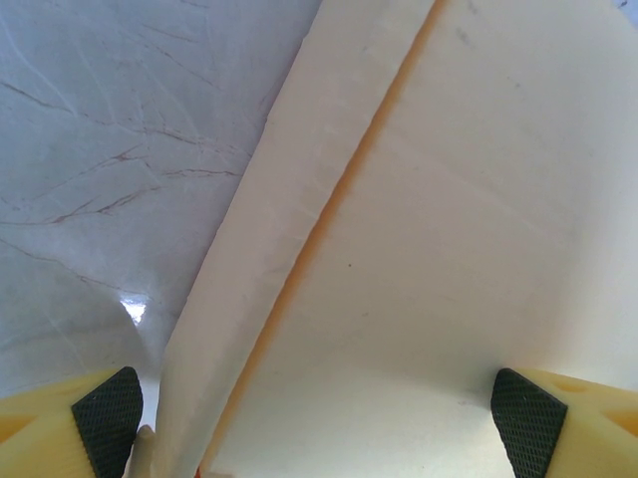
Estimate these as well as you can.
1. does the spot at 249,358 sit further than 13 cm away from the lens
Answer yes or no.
no
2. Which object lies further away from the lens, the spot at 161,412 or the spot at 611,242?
the spot at 611,242
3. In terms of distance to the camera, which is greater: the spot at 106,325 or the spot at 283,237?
the spot at 106,325
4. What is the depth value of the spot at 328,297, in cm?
8.2 cm
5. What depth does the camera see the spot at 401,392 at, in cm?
9.8 cm
